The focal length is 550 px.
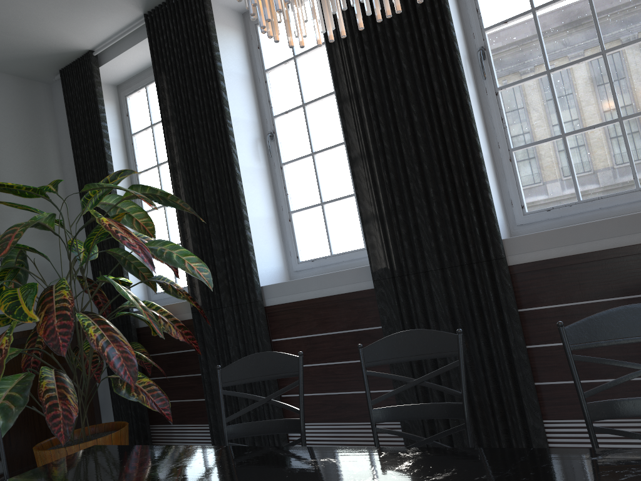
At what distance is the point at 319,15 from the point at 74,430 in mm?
3392

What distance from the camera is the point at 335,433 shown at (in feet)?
10.7

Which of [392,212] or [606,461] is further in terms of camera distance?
[392,212]

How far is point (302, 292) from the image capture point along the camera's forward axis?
11.1ft

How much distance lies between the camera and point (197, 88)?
3.77 metres

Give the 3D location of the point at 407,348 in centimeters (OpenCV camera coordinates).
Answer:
(30, 45, 191)

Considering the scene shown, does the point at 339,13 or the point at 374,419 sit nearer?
the point at 339,13

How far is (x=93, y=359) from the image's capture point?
409 cm

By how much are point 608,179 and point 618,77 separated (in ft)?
1.63

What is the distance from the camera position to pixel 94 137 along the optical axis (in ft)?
14.5

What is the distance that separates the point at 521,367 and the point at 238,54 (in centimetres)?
275

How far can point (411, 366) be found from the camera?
2919 mm

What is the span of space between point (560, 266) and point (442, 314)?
0.61m

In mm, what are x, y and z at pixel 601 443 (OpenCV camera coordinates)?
(1246, 998, 2462)

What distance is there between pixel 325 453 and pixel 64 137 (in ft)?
13.6

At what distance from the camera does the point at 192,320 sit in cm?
391

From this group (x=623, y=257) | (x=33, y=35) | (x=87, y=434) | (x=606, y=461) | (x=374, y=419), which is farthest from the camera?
(x=33, y=35)

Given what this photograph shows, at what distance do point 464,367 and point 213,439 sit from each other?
248 cm

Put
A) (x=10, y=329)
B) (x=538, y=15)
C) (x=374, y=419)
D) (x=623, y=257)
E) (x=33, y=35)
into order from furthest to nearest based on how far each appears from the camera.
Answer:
1. (x=33, y=35)
2. (x=538, y=15)
3. (x=10, y=329)
4. (x=623, y=257)
5. (x=374, y=419)

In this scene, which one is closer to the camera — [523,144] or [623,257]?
[623,257]

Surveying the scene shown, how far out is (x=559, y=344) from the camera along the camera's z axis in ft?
8.39

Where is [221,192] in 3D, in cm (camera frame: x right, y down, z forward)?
(-65, -17, 363)

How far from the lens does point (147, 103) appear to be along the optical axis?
15.5ft
